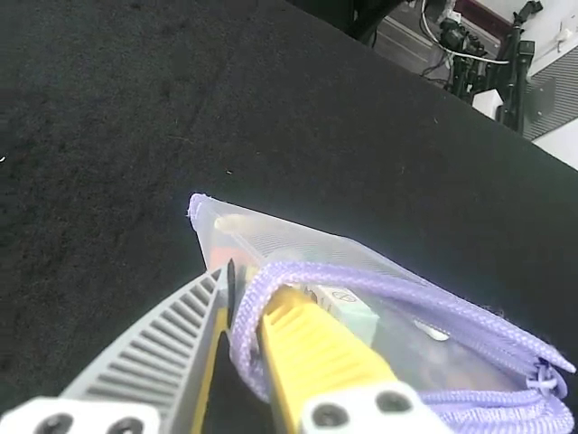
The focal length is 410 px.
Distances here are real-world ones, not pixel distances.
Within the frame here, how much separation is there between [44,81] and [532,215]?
414mm

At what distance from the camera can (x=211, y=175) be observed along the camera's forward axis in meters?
0.300

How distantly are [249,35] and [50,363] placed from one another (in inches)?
10.90

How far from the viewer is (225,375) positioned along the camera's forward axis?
0.268 m

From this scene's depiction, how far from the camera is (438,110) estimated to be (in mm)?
378

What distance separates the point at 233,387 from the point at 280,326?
18.5cm

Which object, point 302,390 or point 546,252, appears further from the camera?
point 546,252

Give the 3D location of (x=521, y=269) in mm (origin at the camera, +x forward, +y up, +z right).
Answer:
(357, -51, 211)

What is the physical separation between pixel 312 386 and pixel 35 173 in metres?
0.251

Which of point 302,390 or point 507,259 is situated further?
point 507,259

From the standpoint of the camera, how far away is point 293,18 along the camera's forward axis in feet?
1.171

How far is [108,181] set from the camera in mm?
277

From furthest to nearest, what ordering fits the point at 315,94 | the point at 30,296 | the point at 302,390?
the point at 315,94
the point at 30,296
the point at 302,390

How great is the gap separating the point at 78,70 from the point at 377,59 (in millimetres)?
249

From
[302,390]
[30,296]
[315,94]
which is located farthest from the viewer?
[315,94]

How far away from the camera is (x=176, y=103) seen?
306mm

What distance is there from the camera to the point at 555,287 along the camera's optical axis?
1.187 feet

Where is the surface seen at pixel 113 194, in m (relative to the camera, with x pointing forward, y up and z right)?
(0.276, 0.011, -0.111)

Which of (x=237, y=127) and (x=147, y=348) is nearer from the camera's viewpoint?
(x=147, y=348)

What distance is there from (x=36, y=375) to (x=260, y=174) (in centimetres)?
19.1

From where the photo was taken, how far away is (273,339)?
102 mm

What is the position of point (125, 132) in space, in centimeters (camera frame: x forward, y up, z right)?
(28.9, 5.5, -10.8)

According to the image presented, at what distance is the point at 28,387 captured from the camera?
0.233m
